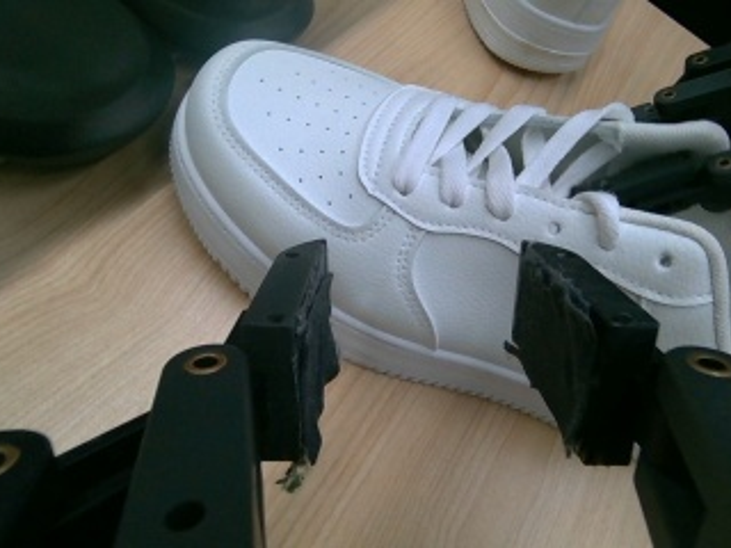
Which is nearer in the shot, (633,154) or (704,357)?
(704,357)

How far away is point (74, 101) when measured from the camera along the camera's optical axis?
17.5 centimetres

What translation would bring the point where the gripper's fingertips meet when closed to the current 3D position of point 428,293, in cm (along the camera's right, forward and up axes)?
(0.9, 5.7, -0.5)

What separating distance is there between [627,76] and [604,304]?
0.35 meters

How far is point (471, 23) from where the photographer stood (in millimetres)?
329

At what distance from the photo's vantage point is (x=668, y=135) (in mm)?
161

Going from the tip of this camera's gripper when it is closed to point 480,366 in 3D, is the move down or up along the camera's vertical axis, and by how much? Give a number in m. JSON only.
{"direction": "down", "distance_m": 0.032}

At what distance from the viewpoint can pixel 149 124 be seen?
190mm

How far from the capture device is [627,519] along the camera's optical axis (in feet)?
0.68

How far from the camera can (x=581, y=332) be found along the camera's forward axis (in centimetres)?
8.0

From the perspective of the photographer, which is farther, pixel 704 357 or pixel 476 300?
pixel 476 300

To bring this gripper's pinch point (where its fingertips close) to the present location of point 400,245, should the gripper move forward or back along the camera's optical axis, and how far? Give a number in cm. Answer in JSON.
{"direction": "forward", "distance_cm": 5.3}

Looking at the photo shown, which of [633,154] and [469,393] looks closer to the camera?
[633,154]

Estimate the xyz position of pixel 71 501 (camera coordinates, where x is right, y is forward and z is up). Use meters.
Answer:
(-0.038, 0.065, -0.030)

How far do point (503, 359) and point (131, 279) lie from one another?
14.3 cm

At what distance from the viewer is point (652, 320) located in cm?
7.3

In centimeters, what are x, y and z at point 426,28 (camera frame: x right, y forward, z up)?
(3.8, 31.3, 15.6)

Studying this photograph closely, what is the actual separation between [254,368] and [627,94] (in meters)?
0.36

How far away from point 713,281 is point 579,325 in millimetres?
87

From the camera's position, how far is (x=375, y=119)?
173 millimetres

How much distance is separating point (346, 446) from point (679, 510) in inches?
5.34

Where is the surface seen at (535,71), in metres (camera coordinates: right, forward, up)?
(0.113, 0.326, 0.134)

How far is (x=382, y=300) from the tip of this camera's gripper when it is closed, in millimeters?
61

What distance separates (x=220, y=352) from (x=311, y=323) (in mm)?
17

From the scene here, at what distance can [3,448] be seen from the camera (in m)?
0.06

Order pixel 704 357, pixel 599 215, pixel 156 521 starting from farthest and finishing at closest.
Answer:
pixel 599 215, pixel 704 357, pixel 156 521

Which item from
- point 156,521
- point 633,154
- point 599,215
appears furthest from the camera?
point 633,154
